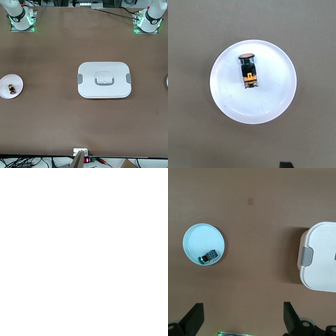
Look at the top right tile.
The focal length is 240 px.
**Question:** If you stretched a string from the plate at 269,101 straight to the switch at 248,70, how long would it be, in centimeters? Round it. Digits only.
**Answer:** 9

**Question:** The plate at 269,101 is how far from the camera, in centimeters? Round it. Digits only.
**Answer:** 54

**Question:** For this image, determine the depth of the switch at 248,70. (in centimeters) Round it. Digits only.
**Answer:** 49

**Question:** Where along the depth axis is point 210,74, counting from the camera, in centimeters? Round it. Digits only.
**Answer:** 52

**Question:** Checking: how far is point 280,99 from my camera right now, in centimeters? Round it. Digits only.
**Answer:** 54

